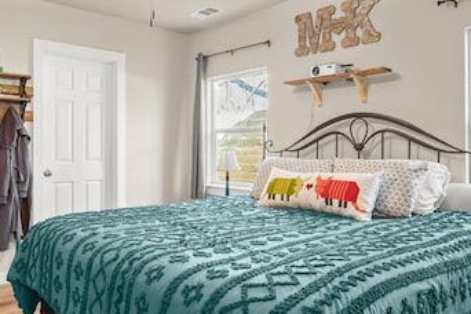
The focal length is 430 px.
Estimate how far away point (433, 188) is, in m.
2.668
